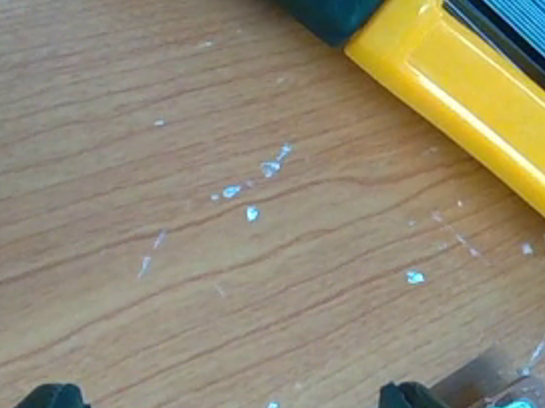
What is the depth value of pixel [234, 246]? 9.1 in
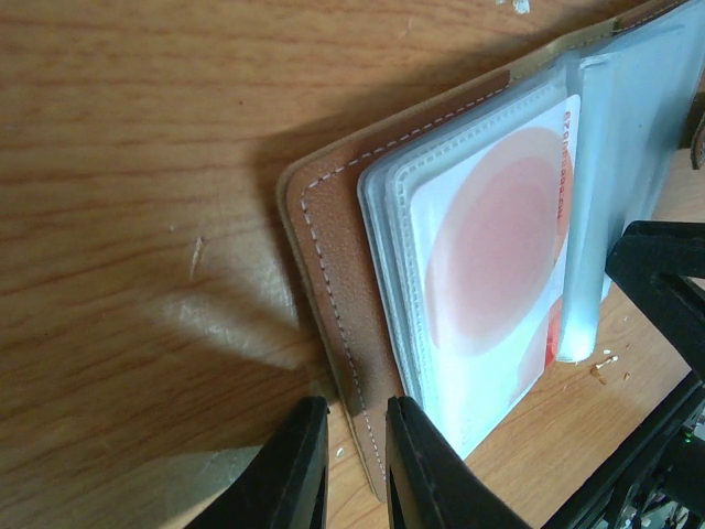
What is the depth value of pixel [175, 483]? 3.1 in
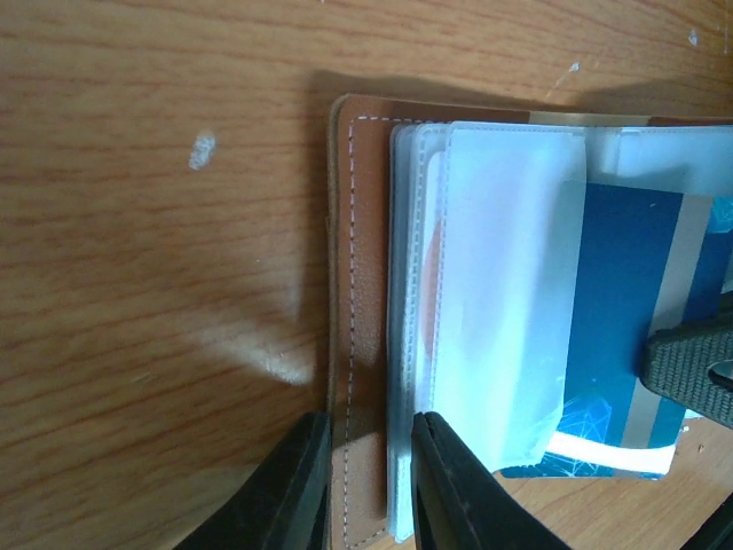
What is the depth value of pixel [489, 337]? 4.0 in
